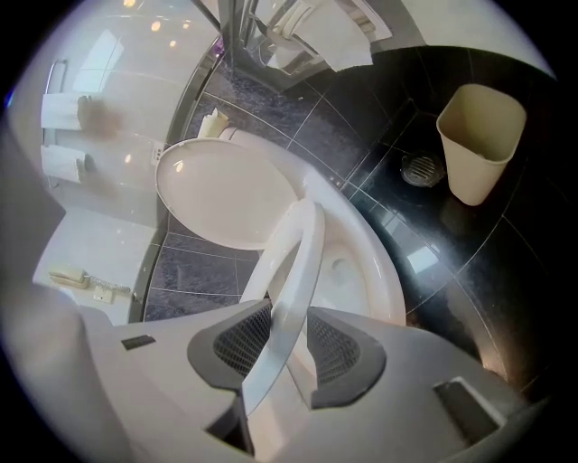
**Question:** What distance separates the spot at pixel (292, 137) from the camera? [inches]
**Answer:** 19.9 inches from the camera.

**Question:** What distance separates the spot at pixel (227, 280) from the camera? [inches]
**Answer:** 25.7 inches from the camera.

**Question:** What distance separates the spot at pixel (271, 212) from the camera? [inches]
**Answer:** 17.1 inches from the camera.

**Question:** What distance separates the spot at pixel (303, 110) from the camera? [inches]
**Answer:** 17.2 inches from the camera.

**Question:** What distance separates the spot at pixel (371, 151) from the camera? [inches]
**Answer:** 24.6 inches from the camera.

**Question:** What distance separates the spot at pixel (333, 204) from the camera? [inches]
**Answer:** 12.5 inches from the camera.

